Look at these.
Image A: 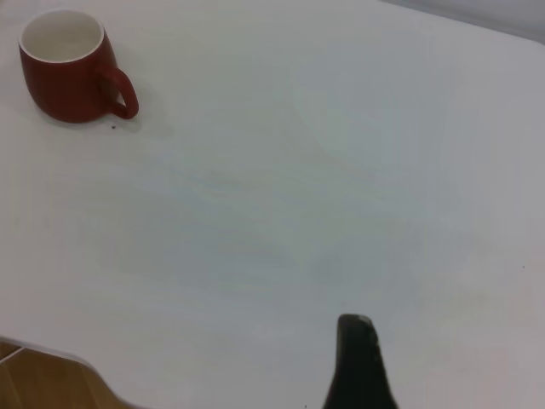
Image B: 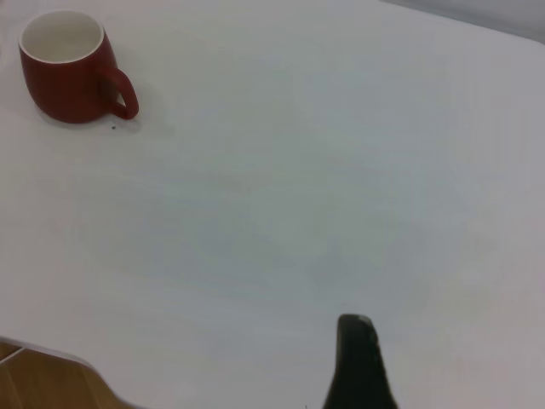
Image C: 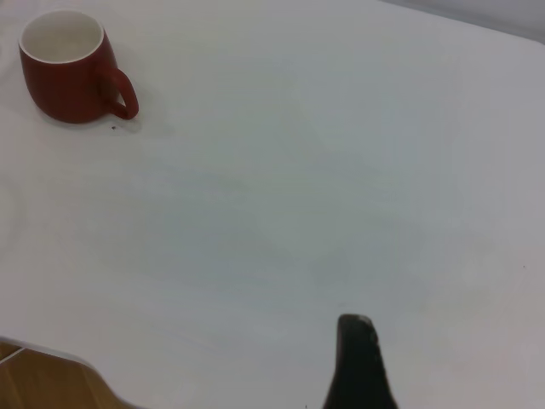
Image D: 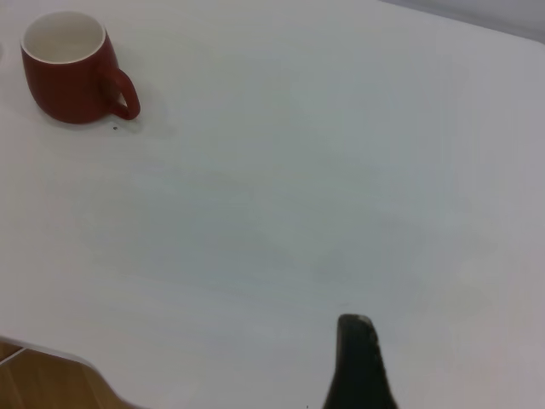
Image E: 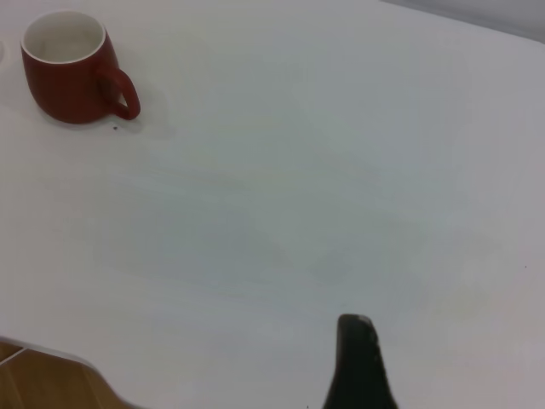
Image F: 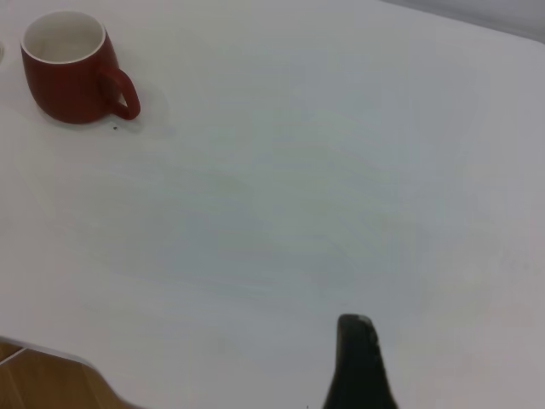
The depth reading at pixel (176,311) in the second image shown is 47.2 cm.
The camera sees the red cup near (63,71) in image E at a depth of 50.2 cm.
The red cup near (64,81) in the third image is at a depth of 51.0 cm.
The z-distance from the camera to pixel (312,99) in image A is 61.8 cm.
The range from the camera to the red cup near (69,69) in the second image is 50.2 cm.
